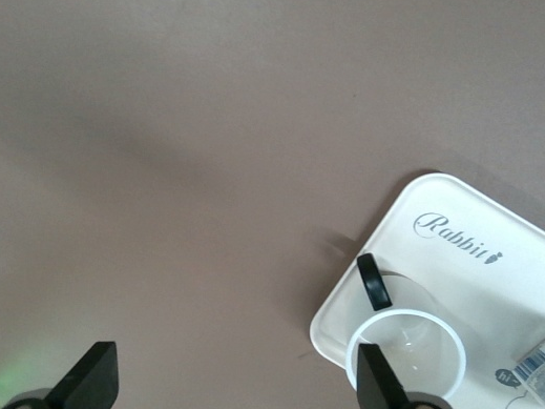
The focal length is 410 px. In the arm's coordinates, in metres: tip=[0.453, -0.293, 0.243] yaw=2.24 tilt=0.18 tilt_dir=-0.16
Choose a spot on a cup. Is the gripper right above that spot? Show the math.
Cup: pixel (423, 349)
Where the gripper would land: (285, 221)
Offset right in the image ~ 0.138 m
Offset up in the image ~ -0.125 m
Image right, in the arm's axes = (cos(yaw), sin(yaw)) = (cos(2.24), sin(2.24)) = (-0.620, 0.784)
Image up, in the arm's axes = (-sin(yaw), cos(yaw)) = (-0.784, -0.620)
Move = offset right * image right + offset up * image up = 0.138 * (-0.620, 0.784) + (-0.125) * (-0.784, -0.620) = (0.012, 0.186) m
Goal = tip + move = (0.453, -0.293) + (0.012, 0.186) = (0.465, -0.107) m
Distance to move = sqrt(0.012**2 + 0.186**2) = 0.186 m
Lined up (within 0.02 m)? 0.186 >= 0.02, so no
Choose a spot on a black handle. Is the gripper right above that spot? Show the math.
Black handle: pixel (368, 267)
Where the gripper would land: (285, 221)
Offset right in the image ~ 0.075 m
Offset up in the image ~ -0.024 m
Image right, in the arm's axes = (cos(yaw), sin(yaw)) = (cos(2.24), sin(2.24)) = (-0.620, 0.784)
Image up, in the arm's axes = (-sin(yaw), cos(yaw)) = (-0.784, -0.620)
Move = offset right * image right + offset up * image up = 0.075 * (-0.620, 0.784) + (-0.024) * (-0.784, -0.620) = (-0.028, 0.074) m
Goal = tip + move = (0.453, -0.293) + (-0.028, 0.074) = (0.425, -0.219) m
Distance to move = sqrt((-0.028)**2 + 0.074**2) = 0.079 m
Lined up (within 0.02 m)? 0.079 >= 0.02, so no
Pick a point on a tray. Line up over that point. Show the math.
Tray: pixel (505, 281)
Where the gripper would land: (285, 221)
Offset right in the image ~ 0.214 m
Offset up in the image ~ -0.056 m
Image right, in the arm's axes = (cos(yaw), sin(yaw)) = (cos(2.24), sin(2.24)) = (-0.620, 0.784)
Image up, in the arm's axes = (-sin(yaw), cos(yaw)) = (-0.784, -0.620)
Move = offset right * image right + offset up * image up = 0.214 * (-0.620, 0.784) + (-0.056) * (-0.784, -0.620) = (-0.089, 0.202) m
Goal = tip + move = (0.453, -0.293) + (-0.089, 0.202) = (0.364, -0.091) m
Distance to move = sqrt((-0.089)**2 + 0.202**2) = 0.221 m
Lined up to begin with (within 0.02 m)? 0.221 >= 0.02, so no
